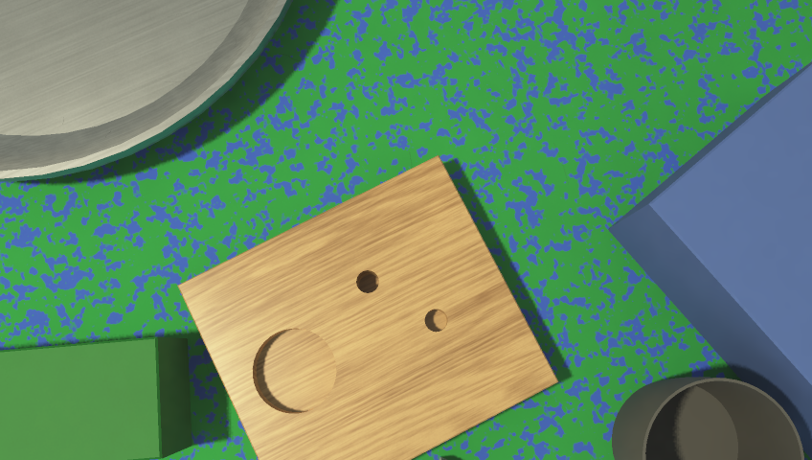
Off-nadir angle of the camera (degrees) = 9
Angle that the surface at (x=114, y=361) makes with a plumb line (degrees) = 90
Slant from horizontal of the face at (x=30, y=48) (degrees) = 0
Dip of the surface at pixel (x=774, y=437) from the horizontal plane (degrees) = 88
